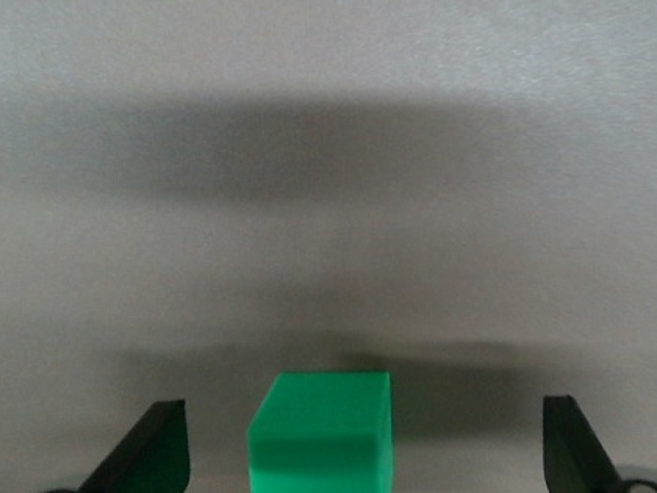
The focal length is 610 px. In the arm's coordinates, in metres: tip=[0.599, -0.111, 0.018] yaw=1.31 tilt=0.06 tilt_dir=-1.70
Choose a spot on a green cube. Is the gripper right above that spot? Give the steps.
Green cube: pixel (319, 462)
Spot straight below the gripper: (366, 409)
Error right in the image ≈ -0.010 m
Error up in the image ≈ -0.007 m
Image right, in the arm's axes = (cos(yaw), sin(yaw)) = (cos(1.31), sin(1.31)) = (0.258, 0.966)
Image up, in the arm's axes = (-sin(yaw), cos(yaw)) = (-0.966, 0.258)
Move = error right × image right + error up × image up = -0.010 × (0.258, 0.966) + (-0.007) × (-0.966, 0.258) = (0.004, -0.011) m
Goal = tip + move = (0.599, -0.111) + (0.004, -0.011) = (0.603, -0.122) m
Distance to move = √(0.004² + (-0.011)²) = 0.012 m
Lined up (within 0.02 m)? 0.012 < 0.02, so yes
